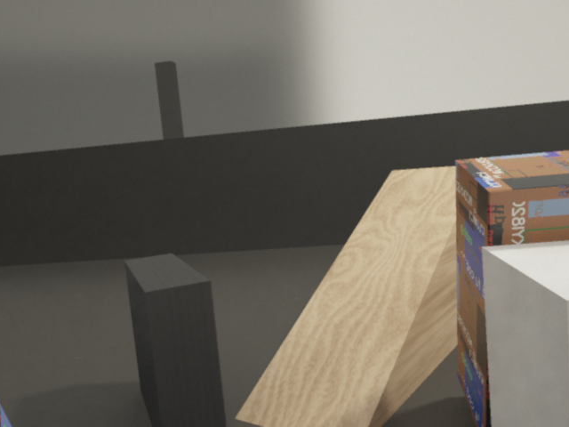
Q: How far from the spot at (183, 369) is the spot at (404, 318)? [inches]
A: 4 inches.
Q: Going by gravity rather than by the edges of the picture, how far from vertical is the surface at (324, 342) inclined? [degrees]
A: 61 degrees.
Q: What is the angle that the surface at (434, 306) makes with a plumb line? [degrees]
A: 0 degrees.
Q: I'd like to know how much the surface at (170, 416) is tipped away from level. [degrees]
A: 90 degrees.
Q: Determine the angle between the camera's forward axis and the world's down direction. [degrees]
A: 85 degrees.
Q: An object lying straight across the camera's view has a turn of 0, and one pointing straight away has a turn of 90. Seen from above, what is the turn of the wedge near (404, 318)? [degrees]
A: 53 degrees.
